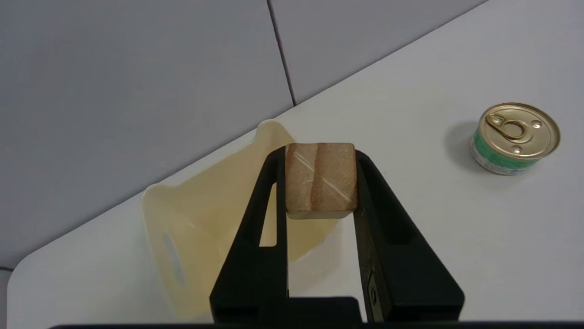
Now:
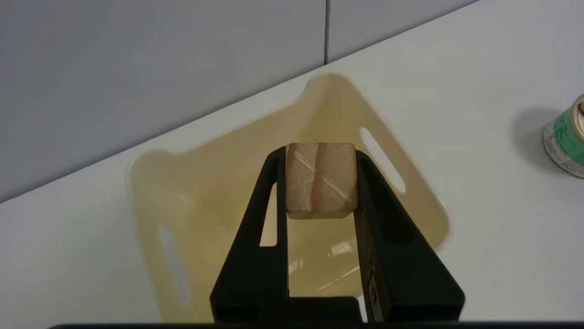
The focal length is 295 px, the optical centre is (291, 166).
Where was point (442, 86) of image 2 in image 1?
[388, 112]
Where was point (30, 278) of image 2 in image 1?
[70, 295]
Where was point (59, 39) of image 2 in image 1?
[89, 114]
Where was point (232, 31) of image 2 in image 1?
[211, 91]
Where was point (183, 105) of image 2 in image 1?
[181, 149]
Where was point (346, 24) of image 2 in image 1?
[303, 73]
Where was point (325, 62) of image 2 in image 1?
[294, 104]
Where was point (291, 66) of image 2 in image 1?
[264, 109]
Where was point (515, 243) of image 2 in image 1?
[450, 233]
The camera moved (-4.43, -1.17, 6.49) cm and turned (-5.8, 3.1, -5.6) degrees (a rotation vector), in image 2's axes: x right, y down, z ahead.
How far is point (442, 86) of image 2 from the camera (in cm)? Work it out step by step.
Same point in image 1: (388, 112)
Lens distortion: small
With the camera's turn undone = (388, 112) rotated by (5.8, -3.1, 5.6) degrees = (379, 91)
Parallax in x = 379 - 442 = -63 px
Pixels from centre = 379 - 291 = 88 px
Depth = (focal length * move right - pixels from centre * move ahead) / parallax = (295 * (-4.43) - 88 * 6.49) / (-63) = (-1306.85 - 571.12) / (-63) = -1877.97 / (-63) = 29.8 cm
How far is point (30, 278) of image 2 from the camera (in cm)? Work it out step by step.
Same point in image 1: (70, 295)
Lens distortion: small
With the camera's turn undone = (70, 295) rotated by (5.8, -3.1, 5.6) degrees = (42, 243)
Parallax in y = 243 - 278 = -35 px
Pixels from centre = 243 - 166 = 77 px
Depth = (focal length * move down - pixels from centre * move ahead) / parallax = (295 * (-1.17) - 77 * 6.49) / (-35) = (-345.15 - 499.73) / (-35) = -844.88 / (-35) = 24.1 cm
